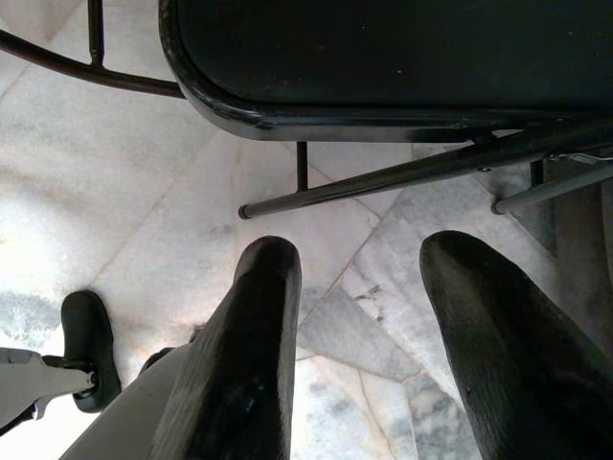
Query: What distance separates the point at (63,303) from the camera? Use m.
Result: Around 0.631m.
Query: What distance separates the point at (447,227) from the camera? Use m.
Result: Around 0.685m.
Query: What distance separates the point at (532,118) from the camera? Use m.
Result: Around 0.252m.
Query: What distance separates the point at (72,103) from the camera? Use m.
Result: Around 0.635m.
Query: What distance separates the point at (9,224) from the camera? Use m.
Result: Around 0.640m.
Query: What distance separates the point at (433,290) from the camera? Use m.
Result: Around 0.099m.
